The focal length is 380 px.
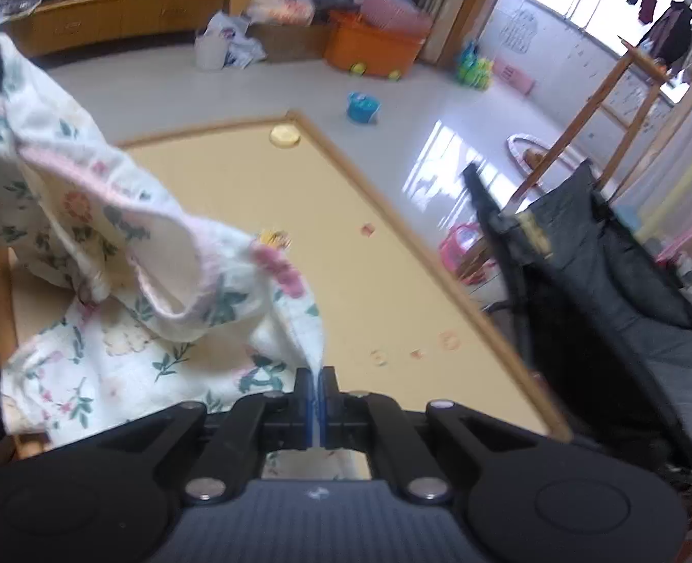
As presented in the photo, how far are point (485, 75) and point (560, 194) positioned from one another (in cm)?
237.4

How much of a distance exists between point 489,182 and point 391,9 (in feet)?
3.436

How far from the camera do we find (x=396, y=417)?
84 millimetres

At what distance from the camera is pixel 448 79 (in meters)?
2.501

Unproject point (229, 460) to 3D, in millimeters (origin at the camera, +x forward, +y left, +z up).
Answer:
(60, 20, -32)

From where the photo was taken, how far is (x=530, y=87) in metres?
3.280

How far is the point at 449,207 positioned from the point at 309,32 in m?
1.232

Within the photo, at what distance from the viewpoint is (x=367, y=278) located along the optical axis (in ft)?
1.089

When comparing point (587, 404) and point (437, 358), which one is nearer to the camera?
point (437, 358)

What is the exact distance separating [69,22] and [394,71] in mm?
1764

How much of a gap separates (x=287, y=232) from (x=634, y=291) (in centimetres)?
78.4

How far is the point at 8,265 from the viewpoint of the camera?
8.36 inches

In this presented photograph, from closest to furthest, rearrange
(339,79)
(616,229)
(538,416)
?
(538,416) < (616,229) < (339,79)

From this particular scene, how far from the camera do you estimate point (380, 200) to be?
398 millimetres

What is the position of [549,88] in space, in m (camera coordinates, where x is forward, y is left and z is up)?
(3.131, -2.135, 1.969)

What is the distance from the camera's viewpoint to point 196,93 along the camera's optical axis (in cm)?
132.6

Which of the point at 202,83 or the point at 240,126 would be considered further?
the point at 202,83

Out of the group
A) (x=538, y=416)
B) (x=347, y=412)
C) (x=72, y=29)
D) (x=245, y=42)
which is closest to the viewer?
(x=347, y=412)

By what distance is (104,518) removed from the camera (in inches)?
1.57

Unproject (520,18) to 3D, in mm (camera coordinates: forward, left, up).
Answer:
(2959, -1901, 2739)

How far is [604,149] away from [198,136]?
3884mm

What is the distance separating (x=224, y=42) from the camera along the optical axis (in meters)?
1.449

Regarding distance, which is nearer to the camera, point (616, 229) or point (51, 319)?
point (51, 319)
